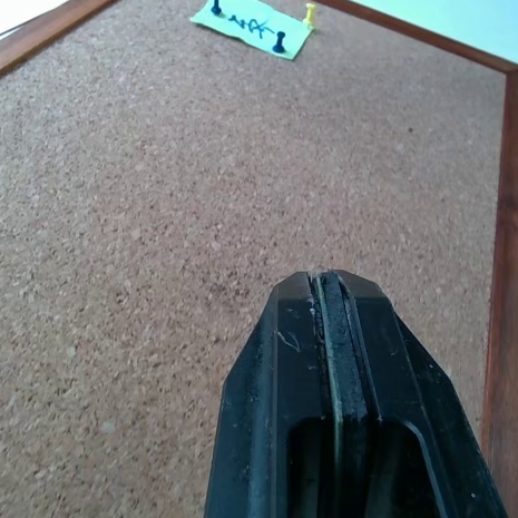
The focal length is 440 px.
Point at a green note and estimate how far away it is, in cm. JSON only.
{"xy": [246, 19], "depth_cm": 29.5}
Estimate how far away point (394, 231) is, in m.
0.21
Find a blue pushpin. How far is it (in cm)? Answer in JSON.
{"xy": [216, 10], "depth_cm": 29.1}
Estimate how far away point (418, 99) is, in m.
0.28
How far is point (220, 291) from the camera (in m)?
0.17
